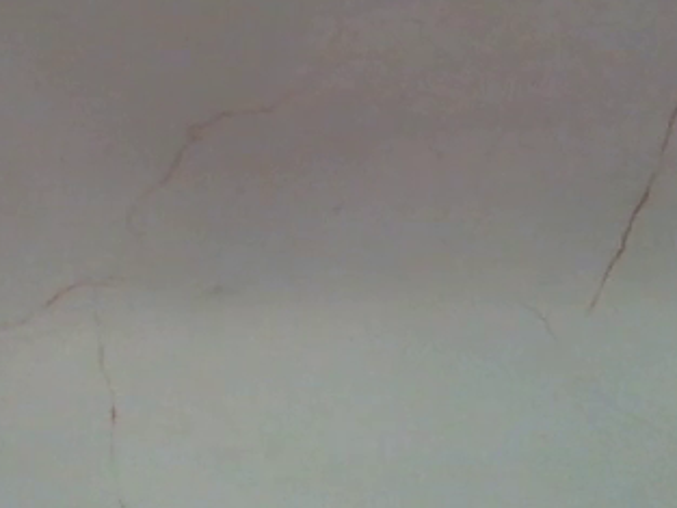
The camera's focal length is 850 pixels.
- How far into the scene is the spot at pixel (347, 39), counting from the camera?
Options: 9.8 cm | 2.4 cm | 4.9 cm | 19.7 cm
- 19.7 cm
- So how far is the spot at pixel (463, 111) from the spot at pixel (500, 312)?
Options: 4.5 cm | 3.0 cm
- 4.5 cm
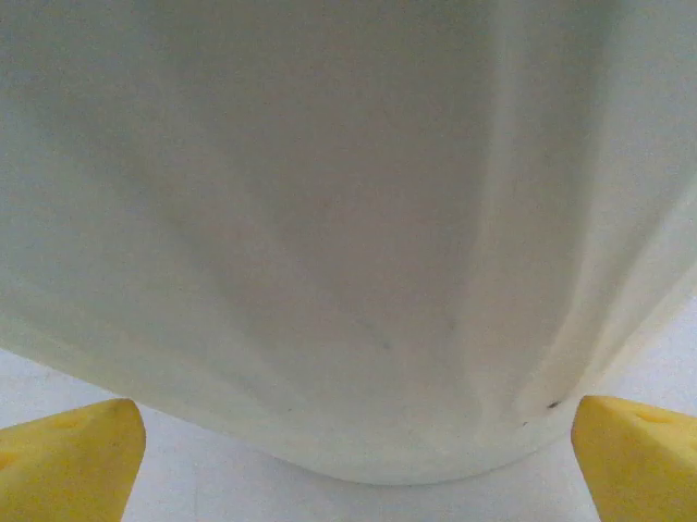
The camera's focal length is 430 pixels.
- How far into the scene is the spot at pixel (604, 454), counting from the camera?
Options: 8.2 cm | 5.1 cm
- 8.2 cm
- So how far is the spot at pixel (44, 387) from the spot at pixel (604, 454)?
Options: 48.9 cm | 24.9 cm
- 24.9 cm
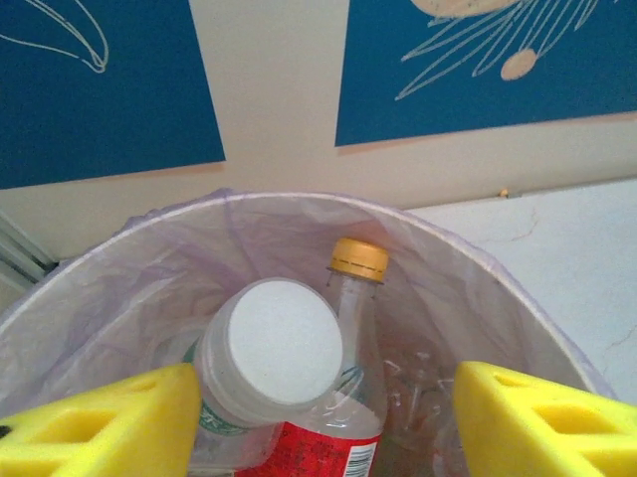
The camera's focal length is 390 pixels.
- How far into the scene is the spot at pixel (296, 187), counting from the camera?
Options: 8.0 cm | 49.4 cm | 14.6 cm | 26.9 cm
- 49.4 cm
- So how far is the spot at pixel (98, 351) from the spot at pixel (519, 288)?
Options: 21.7 cm | 12.0 cm
- 21.7 cm
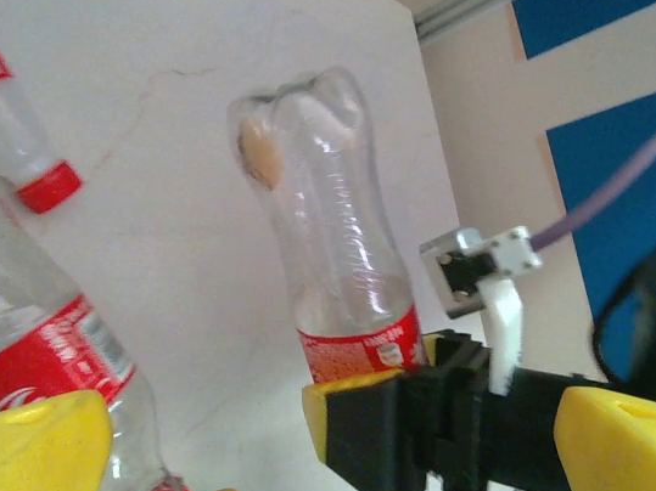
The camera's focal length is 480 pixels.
- How far into the scene is the spot at pixel (441, 43), counting from the camera?
Options: 145.1 cm | 77.7 cm | 22.3 cm | 41.6 cm
- 77.7 cm
- So how far is the spot at pixel (332, 13) from the spot at pixel (246, 219)?
Options: 31.0 cm | 44.6 cm
- 31.0 cm
